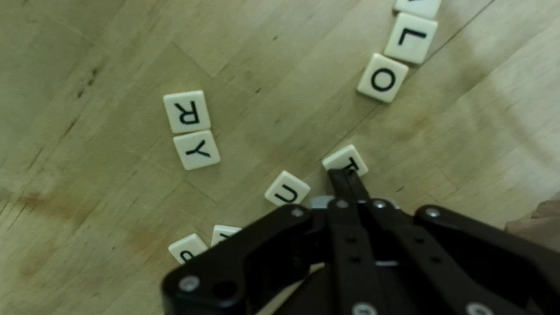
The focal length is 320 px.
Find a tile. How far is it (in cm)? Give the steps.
Location: (386, 71)
Edges: (374, 97), (391, 59)
Span in pixels = sqrt((391 - 374)**2 + (97 - 59)**2) = 42 px
Physical span ~ 1.9 cm
Distance from the camera = focal length * physical span / span in pixels = 320 * 1.9 / 42 = 14.5 cm
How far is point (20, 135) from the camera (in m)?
0.156
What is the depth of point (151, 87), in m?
0.150
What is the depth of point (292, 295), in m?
0.085
